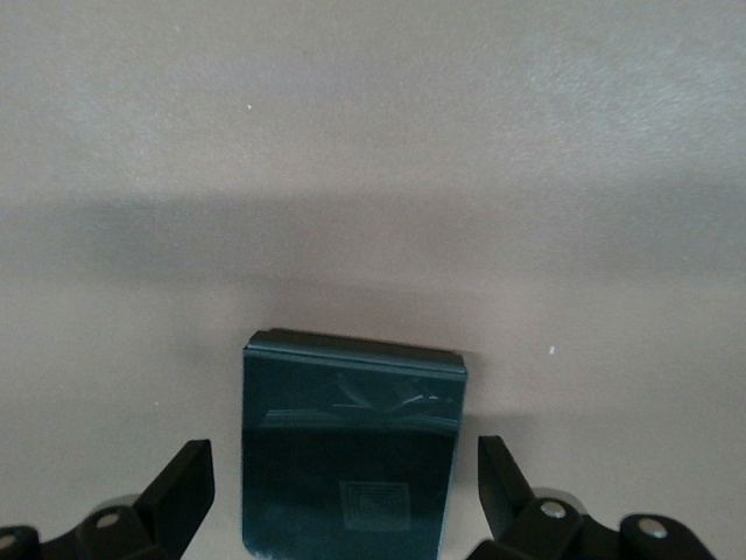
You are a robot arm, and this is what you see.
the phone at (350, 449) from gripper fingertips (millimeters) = 21
